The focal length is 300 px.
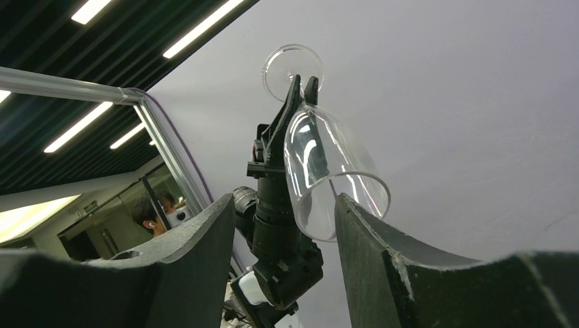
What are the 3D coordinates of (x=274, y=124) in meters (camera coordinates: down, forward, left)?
(-0.043, 0.316, 0.014)

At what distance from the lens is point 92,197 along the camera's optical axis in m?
5.187

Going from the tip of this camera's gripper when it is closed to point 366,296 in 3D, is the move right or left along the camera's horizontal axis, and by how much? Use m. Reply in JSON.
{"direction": "right", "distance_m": 0.026}

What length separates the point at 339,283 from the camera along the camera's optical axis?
0.755 m

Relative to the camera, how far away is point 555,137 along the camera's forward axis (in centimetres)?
60.7

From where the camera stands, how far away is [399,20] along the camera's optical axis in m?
0.643

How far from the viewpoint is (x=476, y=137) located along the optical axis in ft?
2.103

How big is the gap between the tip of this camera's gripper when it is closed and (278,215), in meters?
0.172

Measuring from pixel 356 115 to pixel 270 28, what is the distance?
295 mm

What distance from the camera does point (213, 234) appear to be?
0.342 ft

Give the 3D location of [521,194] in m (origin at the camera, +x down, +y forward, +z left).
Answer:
(0.064, 0.634, -0.507)

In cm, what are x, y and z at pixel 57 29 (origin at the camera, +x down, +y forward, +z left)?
(-85.8, 184.8, 145.4)

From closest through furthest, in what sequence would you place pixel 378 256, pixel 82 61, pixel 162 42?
pixel 378 256
pixel 82 61
pixel 162 42

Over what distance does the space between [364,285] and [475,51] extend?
0.700m

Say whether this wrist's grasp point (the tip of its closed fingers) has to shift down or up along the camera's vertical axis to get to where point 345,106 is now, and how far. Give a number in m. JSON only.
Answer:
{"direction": "up", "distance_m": 0.155}

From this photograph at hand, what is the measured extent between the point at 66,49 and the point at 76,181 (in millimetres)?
2937

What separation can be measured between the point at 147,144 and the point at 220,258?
15.970 ft

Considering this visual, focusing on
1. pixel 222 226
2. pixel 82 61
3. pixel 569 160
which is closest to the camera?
pixel 222 226

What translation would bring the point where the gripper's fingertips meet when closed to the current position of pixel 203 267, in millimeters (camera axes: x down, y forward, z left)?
(15, -57, 25)

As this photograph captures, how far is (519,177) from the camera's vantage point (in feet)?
2.070

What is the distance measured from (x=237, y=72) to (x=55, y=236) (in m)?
6.253

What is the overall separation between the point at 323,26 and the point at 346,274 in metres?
0.672

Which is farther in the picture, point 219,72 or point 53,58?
point 53,58

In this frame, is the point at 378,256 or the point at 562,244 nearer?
the point at 378,256

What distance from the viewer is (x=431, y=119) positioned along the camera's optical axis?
656 mm

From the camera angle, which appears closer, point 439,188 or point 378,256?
point 378,256

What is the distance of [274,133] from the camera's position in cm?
27.5
